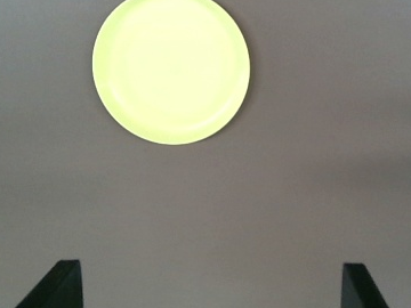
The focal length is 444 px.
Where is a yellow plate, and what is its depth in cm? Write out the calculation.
Position in the image: (171, 81)
Edges: (93, 66), (249, 66)
Size in the image = 249 - 93 = 156 px
Actual size ≈ 18.4 cm
Distance from the camera = focal length × actual size / size in the image = 444 × 18.4 / 156 = 52.4 cm
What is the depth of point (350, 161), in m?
0.557
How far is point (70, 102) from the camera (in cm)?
54.3
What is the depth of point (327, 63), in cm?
53.2
